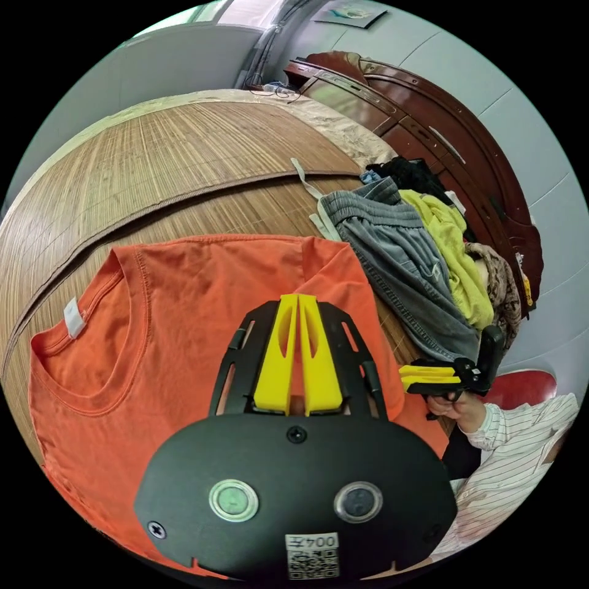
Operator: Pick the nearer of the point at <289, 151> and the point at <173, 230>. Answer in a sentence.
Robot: Between the point at <289, 151> and the point at <173, 230>, the one more in the foreground is the point at <173, 230>.
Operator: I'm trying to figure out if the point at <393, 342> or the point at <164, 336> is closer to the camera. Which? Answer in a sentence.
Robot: In the comparison between the point at <393, 342> and the point at <164, 336>, the closer to the camera is the point at <164, 336>.
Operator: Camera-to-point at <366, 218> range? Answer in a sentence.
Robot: In this image, the depth of the point at <366, 218> is roughly 11in.
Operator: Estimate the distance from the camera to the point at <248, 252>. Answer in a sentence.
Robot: Relative to the camera, the point at <248, 252> sits at a depth of 8in.
